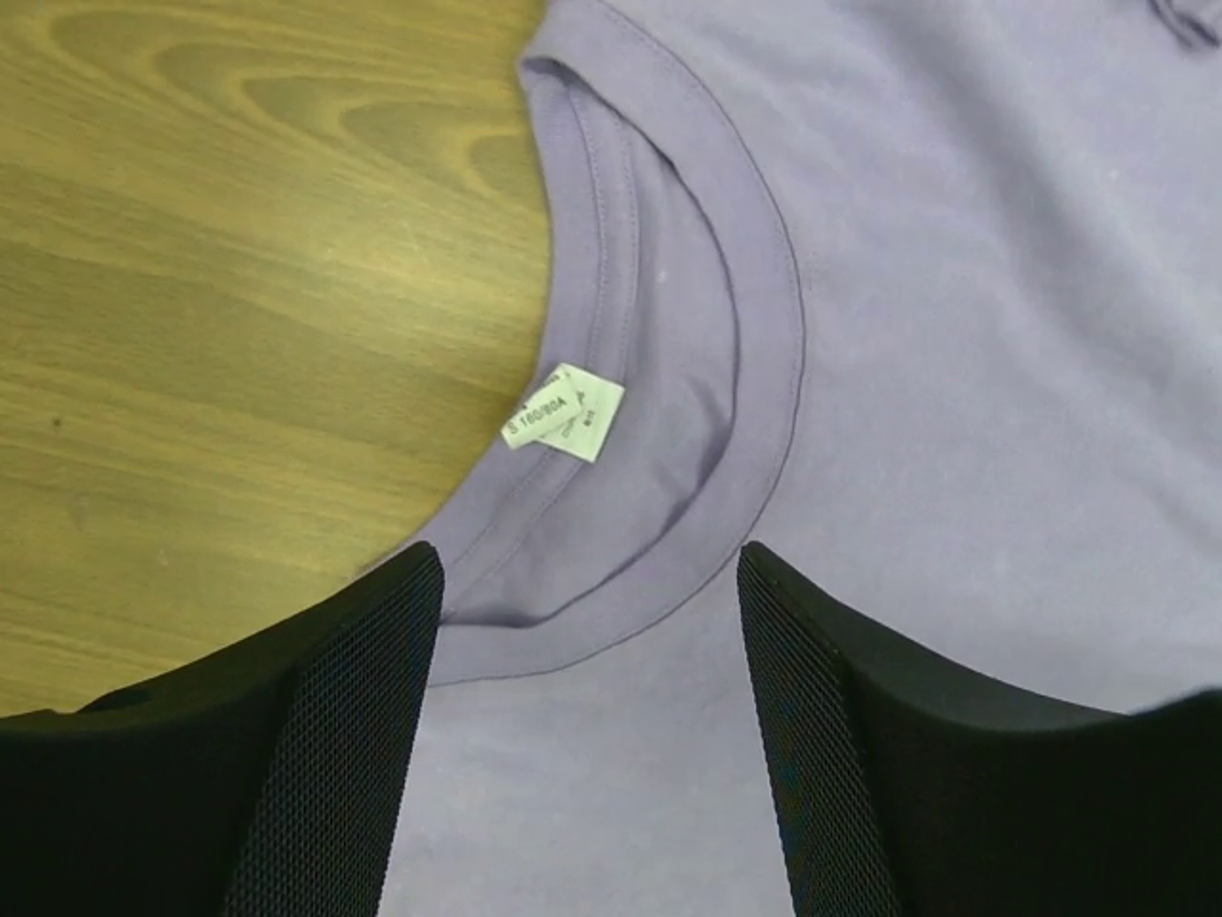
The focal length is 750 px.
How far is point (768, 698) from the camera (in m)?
0.123
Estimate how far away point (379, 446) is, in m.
0.225
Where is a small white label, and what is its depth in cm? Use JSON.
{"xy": [554, 405], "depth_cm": 22.5}
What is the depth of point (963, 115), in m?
0.228
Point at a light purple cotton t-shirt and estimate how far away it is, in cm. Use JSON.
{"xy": [888, 249], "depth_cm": 23.2}
